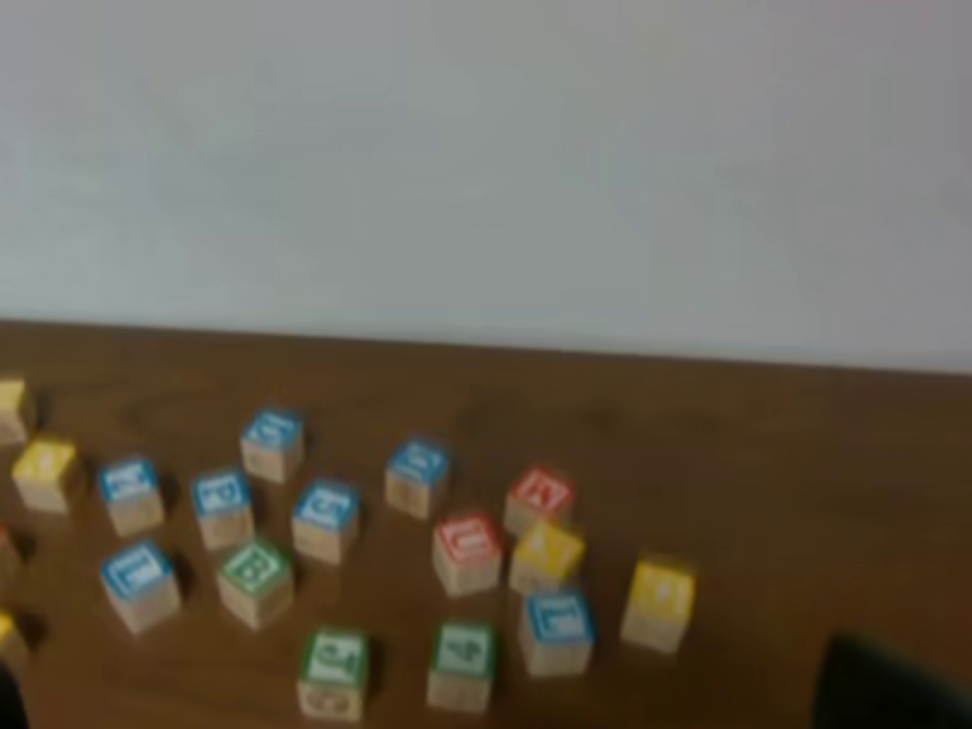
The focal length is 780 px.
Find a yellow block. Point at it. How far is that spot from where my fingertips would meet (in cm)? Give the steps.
Where the fingertips would meet: at (398, 713), depth ≈ 9.5 cm
Yellow block: at (661, 600), depth ≈ 41.0 cm
Ahead = object depth − fingertip depth = 41.0 − 9.5 = 31.5 cm
Right of the fingertips ≈ 13.8 cm
Down from the fingertips ≈ 5.7 cm
Straight-line distance = √(ahead² + right² + down²) = √(31.5² + 13.8² + 5.7²) = 34.9 cm
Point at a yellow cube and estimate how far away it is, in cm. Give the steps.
Location: (548, 550)
Opposite edges: (516, 546), (572, 574)
Size in the image = √((572 − 516)² + (574 − 546)²) = 63 px
Real size ≈ 3.3 cm
Distance = focal length × real size ÷ size in the image = 780 × 3.3 ÷ 63 = 40.9 cm
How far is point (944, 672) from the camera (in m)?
0.413
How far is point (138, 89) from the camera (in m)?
0.515
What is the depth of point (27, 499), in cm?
48.5
